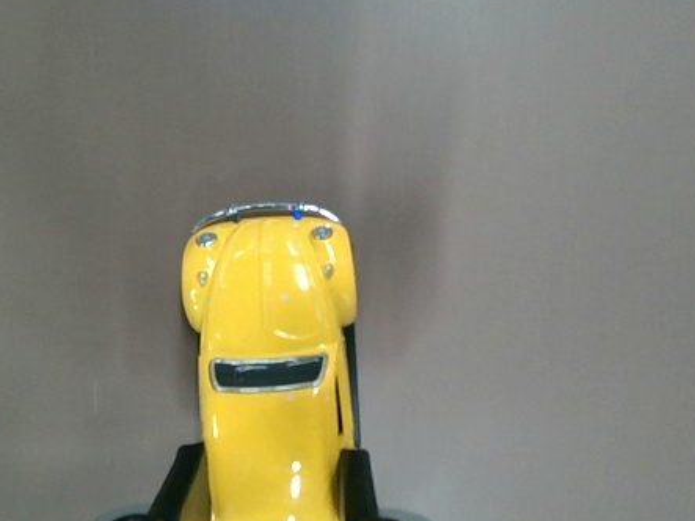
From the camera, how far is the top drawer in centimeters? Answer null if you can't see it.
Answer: null
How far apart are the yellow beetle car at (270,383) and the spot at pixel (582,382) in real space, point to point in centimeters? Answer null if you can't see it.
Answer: The distance is about 10.1 cm.
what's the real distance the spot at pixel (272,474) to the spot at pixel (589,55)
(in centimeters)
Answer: About 14.2 cm.
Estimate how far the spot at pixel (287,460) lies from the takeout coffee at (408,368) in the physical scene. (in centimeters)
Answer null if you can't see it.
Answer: null
